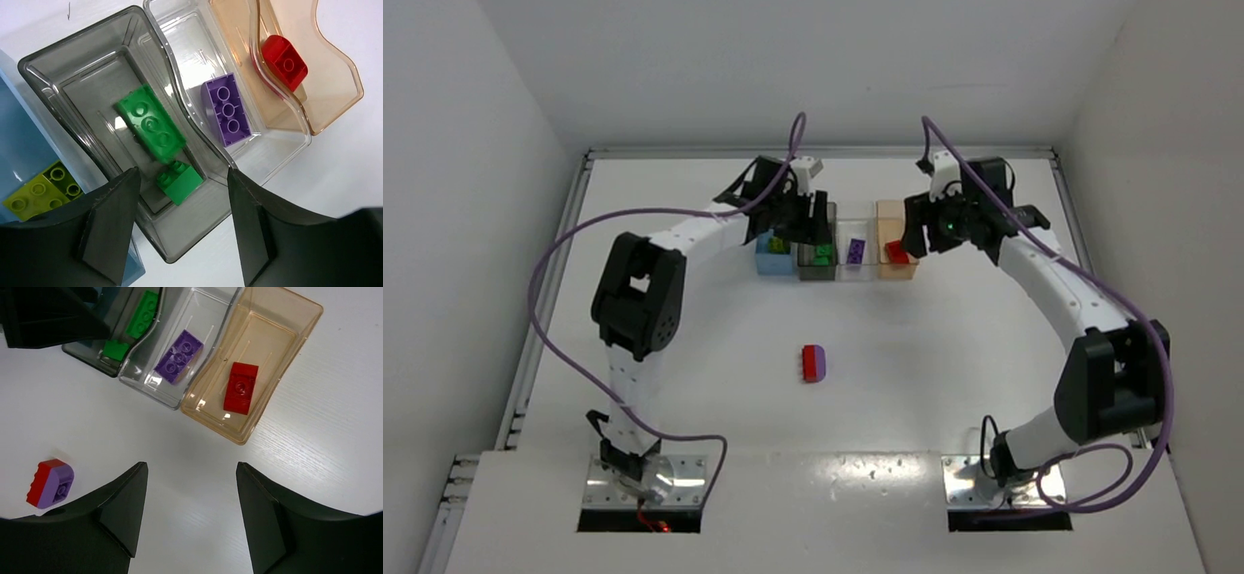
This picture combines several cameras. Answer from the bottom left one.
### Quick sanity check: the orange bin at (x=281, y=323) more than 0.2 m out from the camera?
yes

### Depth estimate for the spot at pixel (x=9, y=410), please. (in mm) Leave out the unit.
365

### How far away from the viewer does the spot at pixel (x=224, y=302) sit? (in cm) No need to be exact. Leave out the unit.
31

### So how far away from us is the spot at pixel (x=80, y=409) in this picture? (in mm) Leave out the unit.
346

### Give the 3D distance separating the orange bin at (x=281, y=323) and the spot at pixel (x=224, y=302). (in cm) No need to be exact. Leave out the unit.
8

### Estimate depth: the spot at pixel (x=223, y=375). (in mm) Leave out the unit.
310

